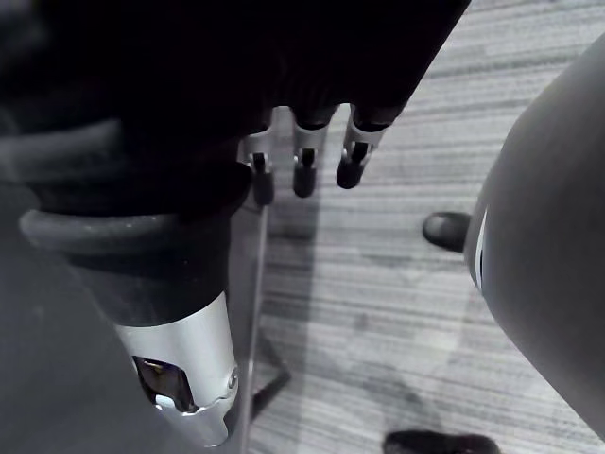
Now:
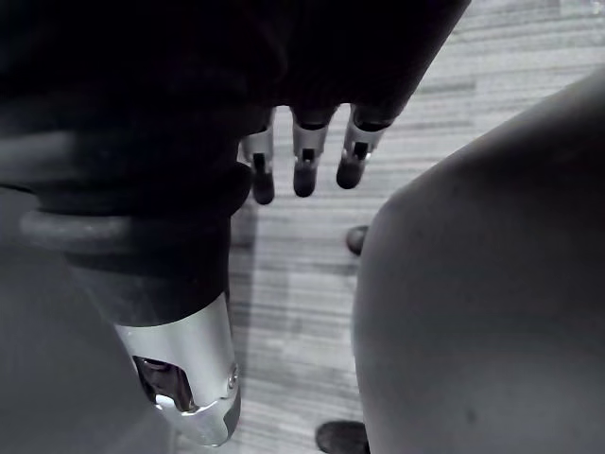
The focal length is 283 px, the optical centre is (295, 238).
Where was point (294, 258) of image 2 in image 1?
[359, 250]
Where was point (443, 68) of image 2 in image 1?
[537, 37]
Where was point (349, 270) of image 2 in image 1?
[423, 263]
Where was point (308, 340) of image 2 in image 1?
[374, 338]
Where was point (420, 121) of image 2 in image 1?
[510, 96]
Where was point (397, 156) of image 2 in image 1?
[482, 137]
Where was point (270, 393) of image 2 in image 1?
[332, 392]
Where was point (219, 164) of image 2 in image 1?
on the gripper
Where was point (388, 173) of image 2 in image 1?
[470, 156]
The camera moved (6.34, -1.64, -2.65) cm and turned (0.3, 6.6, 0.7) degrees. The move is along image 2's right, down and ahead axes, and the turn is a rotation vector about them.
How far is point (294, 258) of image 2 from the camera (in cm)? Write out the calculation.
Match in image 1: (359, 250)
Lens distortion: small
With the camera's turn undone = (359, 250) rotated by (-0.3, -6.6, -0.7) degrees = (326, 251)
Shift in x = 326 - 294 = 32 px
Pixels from centre = 326 - 295 = 31 px
Depth = (focal length × move right - pixels from centre × move ahead) / shift = (283 × 6.34 - 31 × (-2.65)) / 32 = (1794.22 - (-82.15)) / 32 = 1876.37 / 32 = 58.6 cm
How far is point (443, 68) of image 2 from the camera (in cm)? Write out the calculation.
Match in image 1: (537, 37)
Lens distortion: too large to triangulate
Estimated depth ≈ 52.0 cm
